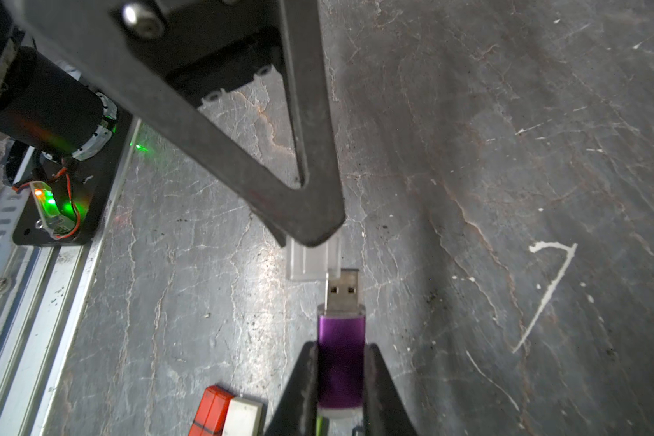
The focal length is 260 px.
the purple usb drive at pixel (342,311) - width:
1.6 centimeters
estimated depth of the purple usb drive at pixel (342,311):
9.2 centimeters
